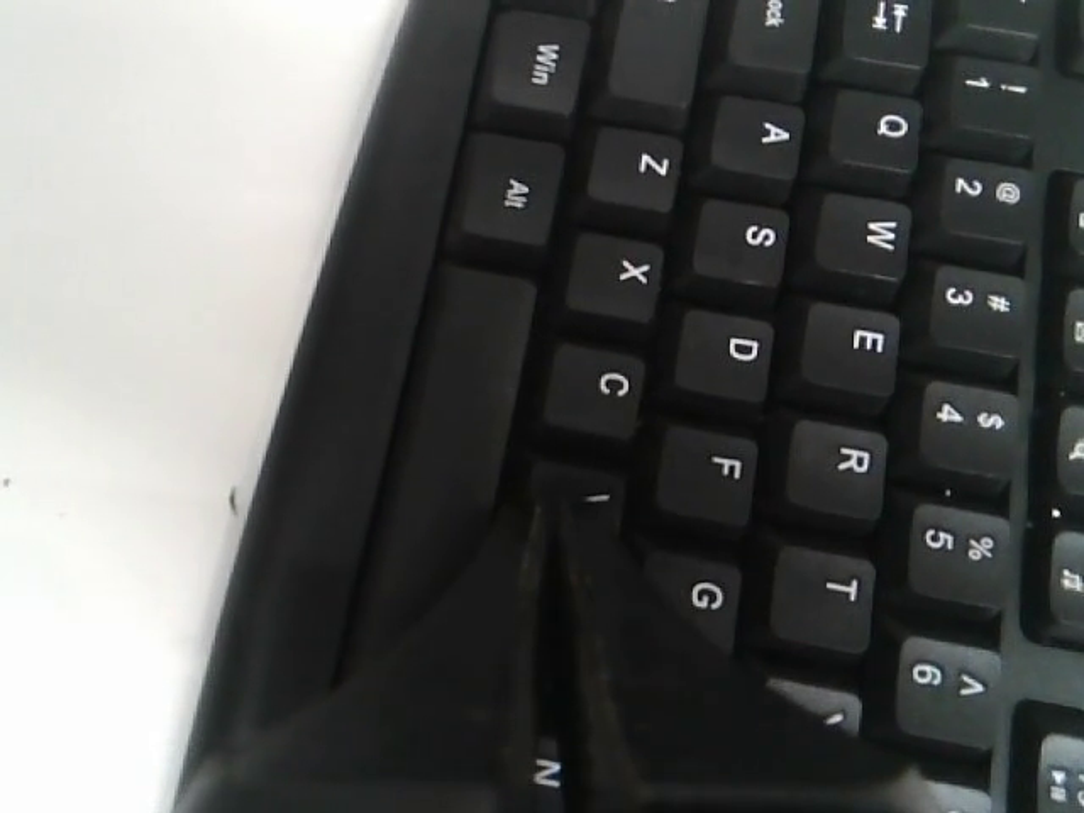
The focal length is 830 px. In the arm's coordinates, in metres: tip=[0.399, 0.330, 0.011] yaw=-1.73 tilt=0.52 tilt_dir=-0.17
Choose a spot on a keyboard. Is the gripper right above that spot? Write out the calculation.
Keyboard: at (720, 271)
Where the gripper would land: (550, 603)
Gap right in the picture ≈ 0.027 m
Gap up in the picture ≈ 0.052 m
Picture right, in the arm's axes = (cos(yaw), sin(yaw)) = (cos(-1.73), sin(-1.73)) = (-0.159, -0.987)
Picture up, in the arm's axes = (-sin(yaw), cos(yaw)) = (0.987, -0.159)
Move = gap right × picture right + gap up × picture up = 0.027 × (-0.159, -0.987) + 0.052 × (0.987, -0.159) = (0.047, -0.035) m
Goal = tip + move = (0.399, 0.330) + (0.047, -0.035) = (0.446, 0.295) m
Length of the move = √(0.047² + (-0.035)²) = 0.059 m
Lined up (within 0.02 m)? 0.059 ≥ 0.02, so no
